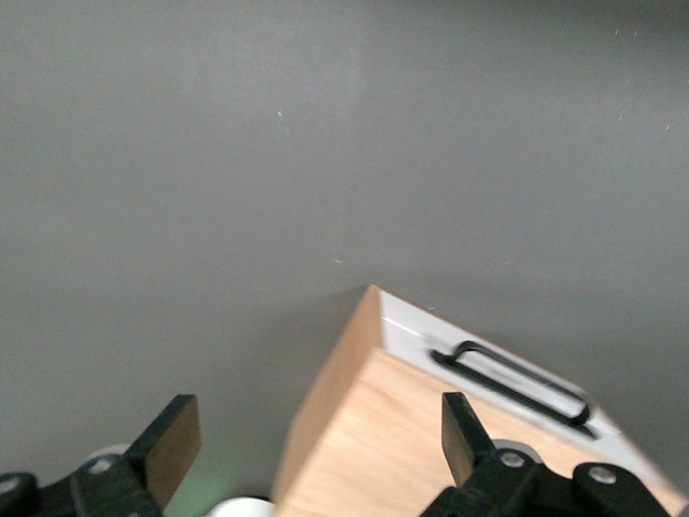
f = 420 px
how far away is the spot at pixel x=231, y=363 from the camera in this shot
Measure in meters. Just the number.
0.618

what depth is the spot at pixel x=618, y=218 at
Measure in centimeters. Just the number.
54.3

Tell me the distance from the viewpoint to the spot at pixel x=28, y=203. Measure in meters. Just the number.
0.568

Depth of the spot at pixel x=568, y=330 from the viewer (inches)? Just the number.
23.0

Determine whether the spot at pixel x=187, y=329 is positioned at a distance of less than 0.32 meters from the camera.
no

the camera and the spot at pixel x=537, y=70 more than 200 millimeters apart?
yes

